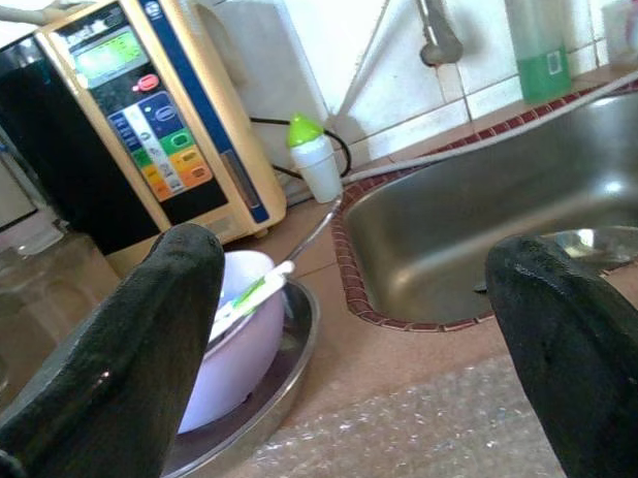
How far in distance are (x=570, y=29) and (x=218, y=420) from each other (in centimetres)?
66.9

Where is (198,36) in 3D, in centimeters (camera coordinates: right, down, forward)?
(-12.5, -21.0, 42.9)

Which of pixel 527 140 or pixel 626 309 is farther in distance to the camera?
pixel 527 140

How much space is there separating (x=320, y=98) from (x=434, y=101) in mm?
167

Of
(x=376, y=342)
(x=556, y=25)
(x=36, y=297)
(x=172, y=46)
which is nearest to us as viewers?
(x=376, y=342)

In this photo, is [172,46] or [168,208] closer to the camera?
[172,46]

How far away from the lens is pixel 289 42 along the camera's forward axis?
1.847 feet

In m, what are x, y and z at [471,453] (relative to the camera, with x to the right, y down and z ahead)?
(0.067, 0.095, 0.181)

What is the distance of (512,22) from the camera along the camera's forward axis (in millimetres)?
539

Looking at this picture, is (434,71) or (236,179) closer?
(236,179)

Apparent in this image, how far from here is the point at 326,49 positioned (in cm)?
56.8

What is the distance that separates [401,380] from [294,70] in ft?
1.55

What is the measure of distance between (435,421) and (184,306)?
167 mm

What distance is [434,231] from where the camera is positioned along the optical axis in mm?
569

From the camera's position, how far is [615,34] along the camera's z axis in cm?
52.9

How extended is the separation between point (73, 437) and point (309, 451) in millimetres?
187

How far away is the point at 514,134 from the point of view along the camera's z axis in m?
0.52

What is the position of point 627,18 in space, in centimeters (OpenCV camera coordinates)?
(38.7, -27.8, 51.2)

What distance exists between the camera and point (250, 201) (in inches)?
18.56

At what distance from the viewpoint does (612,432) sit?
6.1 cm

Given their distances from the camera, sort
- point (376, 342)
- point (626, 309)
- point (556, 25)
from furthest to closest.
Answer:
point (556, 25), point (376, 342), point (626, 309)

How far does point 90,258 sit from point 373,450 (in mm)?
336

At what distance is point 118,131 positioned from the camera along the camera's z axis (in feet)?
1.42
